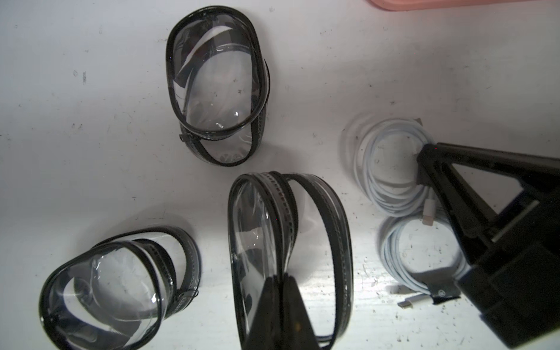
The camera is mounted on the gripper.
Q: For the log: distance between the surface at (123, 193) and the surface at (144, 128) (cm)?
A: 5.9 centimeters
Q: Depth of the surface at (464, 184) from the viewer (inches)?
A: 5.6 inches
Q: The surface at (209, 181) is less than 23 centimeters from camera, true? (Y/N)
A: Y
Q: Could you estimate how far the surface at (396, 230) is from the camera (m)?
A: 0.168 meters
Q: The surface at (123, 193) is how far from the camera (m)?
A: 0.185 meters
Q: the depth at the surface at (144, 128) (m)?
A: 0.186 meters
